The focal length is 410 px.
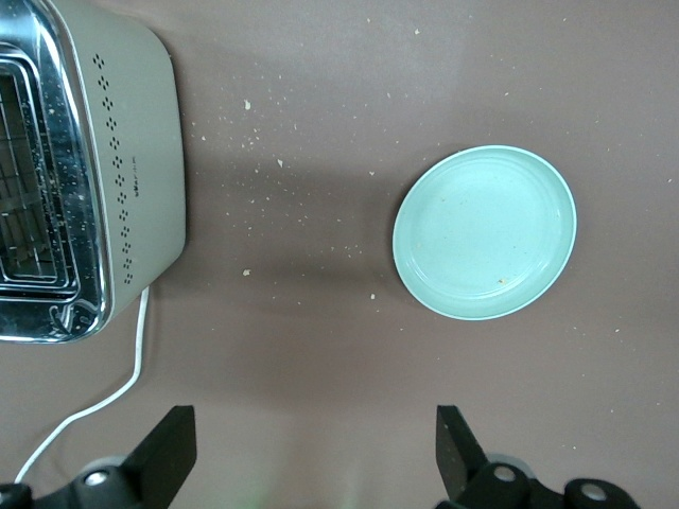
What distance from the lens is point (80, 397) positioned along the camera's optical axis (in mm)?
548

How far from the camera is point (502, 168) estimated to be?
435 mm

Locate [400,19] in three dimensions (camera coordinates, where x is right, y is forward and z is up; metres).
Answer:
(0.055, 0.392, 0.230)

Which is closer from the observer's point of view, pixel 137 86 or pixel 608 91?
pixel 137 86

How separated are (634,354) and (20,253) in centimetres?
66.7

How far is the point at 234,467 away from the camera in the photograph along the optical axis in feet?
1.96

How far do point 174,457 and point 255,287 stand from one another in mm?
364

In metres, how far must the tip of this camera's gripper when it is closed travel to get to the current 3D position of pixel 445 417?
0.05

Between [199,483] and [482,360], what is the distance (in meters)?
0.45

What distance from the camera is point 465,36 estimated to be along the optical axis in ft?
1.30

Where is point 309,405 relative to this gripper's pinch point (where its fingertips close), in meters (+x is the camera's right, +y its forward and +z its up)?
(-0.036, 0.392, -0.137)

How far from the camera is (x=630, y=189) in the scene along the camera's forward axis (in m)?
0.45

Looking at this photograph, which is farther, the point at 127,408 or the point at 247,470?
the point at 247,470

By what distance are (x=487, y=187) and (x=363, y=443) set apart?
38.8cm

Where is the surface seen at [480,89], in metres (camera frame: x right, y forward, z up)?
(0.139, 0.414, 0.172)

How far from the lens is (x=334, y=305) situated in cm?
50.1

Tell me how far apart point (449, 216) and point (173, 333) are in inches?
14.32

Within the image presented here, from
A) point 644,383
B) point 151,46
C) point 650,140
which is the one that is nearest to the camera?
point 151,46

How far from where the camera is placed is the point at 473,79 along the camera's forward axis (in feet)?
1.35

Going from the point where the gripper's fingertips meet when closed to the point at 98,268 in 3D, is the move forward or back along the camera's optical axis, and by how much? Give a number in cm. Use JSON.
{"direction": "forward", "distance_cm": 12.5}

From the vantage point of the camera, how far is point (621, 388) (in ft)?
1.80

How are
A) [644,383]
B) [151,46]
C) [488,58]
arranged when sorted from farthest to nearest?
1. [644,383]
2. [488,58]
3. [151,46]

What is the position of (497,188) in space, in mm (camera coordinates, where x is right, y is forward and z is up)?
(167, 445, 77)

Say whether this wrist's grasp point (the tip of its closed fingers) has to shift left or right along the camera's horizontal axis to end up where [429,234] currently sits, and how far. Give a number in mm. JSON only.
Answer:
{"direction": "right", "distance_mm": 107}

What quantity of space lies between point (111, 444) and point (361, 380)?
1.215 ft

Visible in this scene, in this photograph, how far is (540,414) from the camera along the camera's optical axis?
0.56 m

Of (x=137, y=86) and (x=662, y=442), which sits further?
(x=662, y=442)
